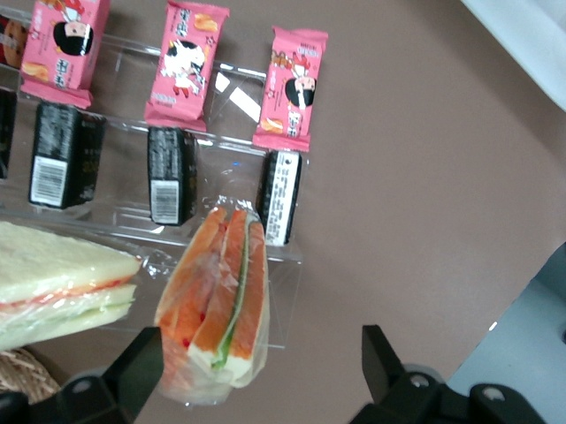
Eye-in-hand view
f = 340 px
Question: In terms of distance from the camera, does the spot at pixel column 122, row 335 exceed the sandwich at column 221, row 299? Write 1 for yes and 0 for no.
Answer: 1

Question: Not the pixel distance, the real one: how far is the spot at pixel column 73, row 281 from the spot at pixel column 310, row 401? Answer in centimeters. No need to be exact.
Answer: 36cm

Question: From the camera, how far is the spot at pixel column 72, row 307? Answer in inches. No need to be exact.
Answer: 8in

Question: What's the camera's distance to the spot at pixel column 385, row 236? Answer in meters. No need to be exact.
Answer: 0.43m

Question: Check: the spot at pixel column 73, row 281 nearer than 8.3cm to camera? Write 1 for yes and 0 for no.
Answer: 0

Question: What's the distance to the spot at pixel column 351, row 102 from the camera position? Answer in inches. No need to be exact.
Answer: 16in

